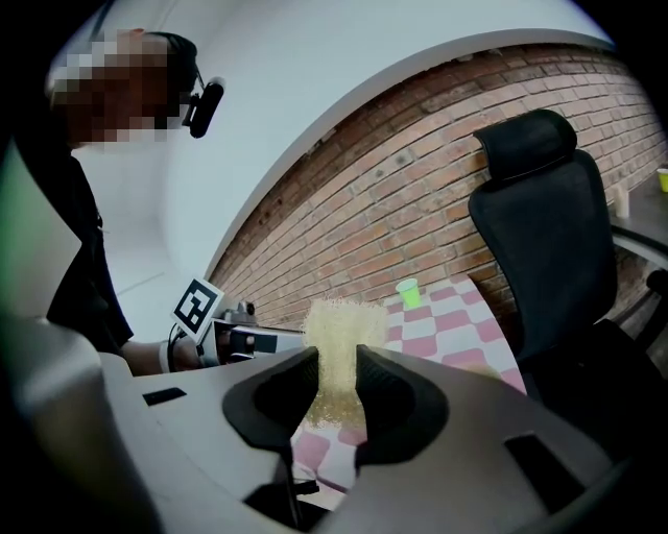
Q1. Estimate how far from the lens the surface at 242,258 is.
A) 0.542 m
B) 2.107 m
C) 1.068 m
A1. C

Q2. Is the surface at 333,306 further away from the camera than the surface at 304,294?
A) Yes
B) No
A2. B

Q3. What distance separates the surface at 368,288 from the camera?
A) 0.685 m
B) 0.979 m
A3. A

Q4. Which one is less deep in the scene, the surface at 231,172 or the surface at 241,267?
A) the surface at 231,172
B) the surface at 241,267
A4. A

